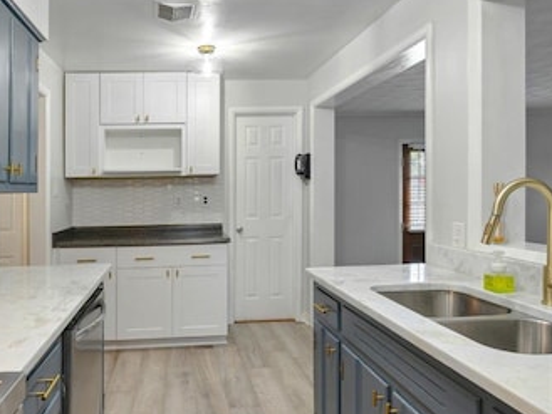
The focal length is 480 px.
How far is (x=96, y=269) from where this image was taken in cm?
246

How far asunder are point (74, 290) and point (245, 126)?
3.31 metres

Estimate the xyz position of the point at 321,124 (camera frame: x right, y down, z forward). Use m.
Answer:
(0.41, -0.79, 4.85)

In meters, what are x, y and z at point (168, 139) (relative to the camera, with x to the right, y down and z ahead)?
(-1.07, -0.65, 4.66)

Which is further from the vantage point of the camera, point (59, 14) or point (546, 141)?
point (546, 141)

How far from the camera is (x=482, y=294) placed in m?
1.99

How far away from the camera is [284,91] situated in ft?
16.4

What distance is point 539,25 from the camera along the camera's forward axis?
3.62 metres

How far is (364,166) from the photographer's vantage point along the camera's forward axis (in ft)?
21.4

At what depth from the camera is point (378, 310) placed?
1.61 m

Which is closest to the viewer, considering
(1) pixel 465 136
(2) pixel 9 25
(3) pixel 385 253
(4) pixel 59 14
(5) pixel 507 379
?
(5) pixel 507 379

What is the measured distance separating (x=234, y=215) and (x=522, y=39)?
3.06 meters

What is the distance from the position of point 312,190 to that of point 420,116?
2.55m

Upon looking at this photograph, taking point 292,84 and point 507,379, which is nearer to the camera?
point 507,379

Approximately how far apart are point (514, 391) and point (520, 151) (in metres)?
1.61

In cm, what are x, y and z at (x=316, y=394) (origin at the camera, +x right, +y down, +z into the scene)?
(19, 92, 239)

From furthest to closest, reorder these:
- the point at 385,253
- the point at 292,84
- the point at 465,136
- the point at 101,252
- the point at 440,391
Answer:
the point at 385,253 > the point at 292,84 > the point at 101,252 > the point at 465,136 > the point at 440,391

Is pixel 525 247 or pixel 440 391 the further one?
pixel 525 247

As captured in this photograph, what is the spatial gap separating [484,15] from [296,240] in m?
3.03

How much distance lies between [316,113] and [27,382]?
159 inches

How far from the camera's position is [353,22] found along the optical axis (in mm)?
3480

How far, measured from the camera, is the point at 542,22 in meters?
3.56

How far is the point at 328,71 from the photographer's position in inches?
173
